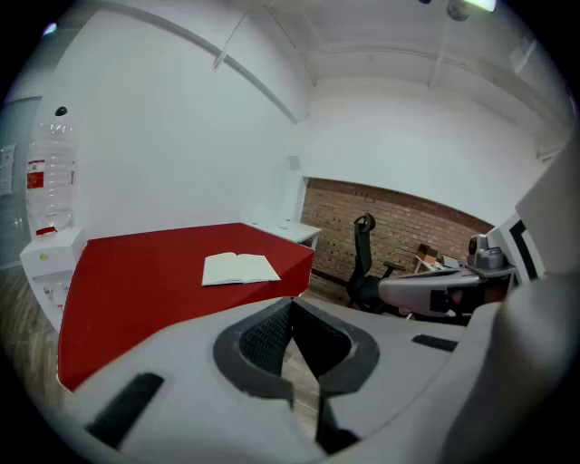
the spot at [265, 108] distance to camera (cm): 114
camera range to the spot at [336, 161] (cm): 166
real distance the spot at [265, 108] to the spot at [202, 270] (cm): 160
